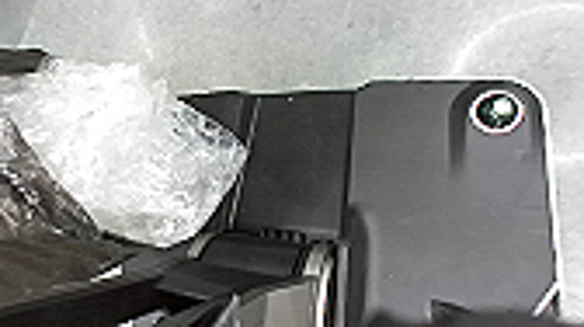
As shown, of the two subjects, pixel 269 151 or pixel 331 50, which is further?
pixel 331 50

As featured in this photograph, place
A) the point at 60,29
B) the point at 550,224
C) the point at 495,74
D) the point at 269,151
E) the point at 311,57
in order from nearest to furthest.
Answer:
the point at 550,224, the point at 269,151, the point at 495,74, the point at 311,57, the point at 60,29

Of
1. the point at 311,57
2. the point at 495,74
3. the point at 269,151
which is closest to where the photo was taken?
the point at 269,151

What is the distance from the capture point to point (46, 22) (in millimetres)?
1144

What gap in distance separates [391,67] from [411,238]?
0.463 meters

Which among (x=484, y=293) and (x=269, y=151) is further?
(x=269, y=151)

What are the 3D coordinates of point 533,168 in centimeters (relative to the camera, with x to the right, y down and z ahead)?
(27.7, 0.6, 35.8)

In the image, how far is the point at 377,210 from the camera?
1.300 feet

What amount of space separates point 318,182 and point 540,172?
271mm

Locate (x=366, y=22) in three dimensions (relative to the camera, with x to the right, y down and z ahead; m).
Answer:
(0.180, -0.337, 0.749)

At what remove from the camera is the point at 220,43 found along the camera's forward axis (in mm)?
886

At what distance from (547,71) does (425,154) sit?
0.422 m

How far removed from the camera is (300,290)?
11.98 inches

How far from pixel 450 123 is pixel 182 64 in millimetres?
781

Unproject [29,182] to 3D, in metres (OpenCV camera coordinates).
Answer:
(-0.204, 0.015, 0.244)

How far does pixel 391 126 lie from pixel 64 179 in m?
0.366

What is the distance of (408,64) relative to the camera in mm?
703

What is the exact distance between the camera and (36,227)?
24.6 cm

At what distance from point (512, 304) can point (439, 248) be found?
87 millimetres

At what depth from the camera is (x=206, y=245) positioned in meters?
0.397

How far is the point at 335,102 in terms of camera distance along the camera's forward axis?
51.5cm

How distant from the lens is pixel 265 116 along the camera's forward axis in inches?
21.65
